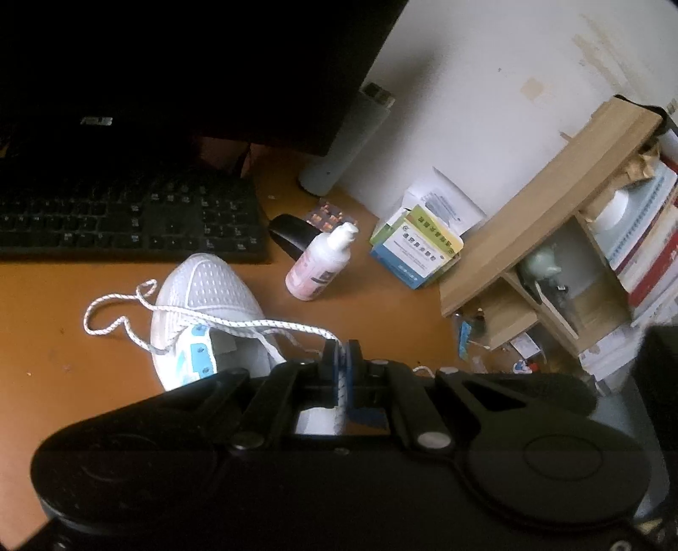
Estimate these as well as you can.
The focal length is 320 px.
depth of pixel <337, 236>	12.6 inches
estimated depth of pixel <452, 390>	3.1 inches
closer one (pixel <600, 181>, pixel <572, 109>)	pixel <600, 181>
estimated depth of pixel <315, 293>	14.3 inches
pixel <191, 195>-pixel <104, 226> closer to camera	pixel <104, 226>
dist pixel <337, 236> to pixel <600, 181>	15.7 inches
